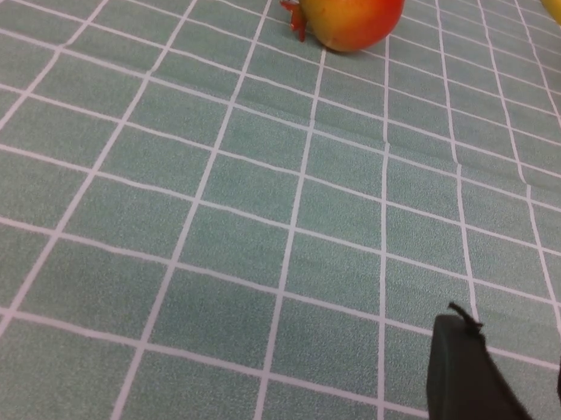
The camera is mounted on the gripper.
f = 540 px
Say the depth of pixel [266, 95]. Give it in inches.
Maybe 13.5 in.
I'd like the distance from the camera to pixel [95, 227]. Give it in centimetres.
Estimated at 24.0 cm.
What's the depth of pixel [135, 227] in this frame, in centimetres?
Roughly 24.6 cm from the viewpoint.
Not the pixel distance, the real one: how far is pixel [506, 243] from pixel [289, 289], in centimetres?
Best guess: 14.2 cm.
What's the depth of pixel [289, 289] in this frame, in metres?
Its depth is about 0.246 m.
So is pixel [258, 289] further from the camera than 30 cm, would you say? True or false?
False.
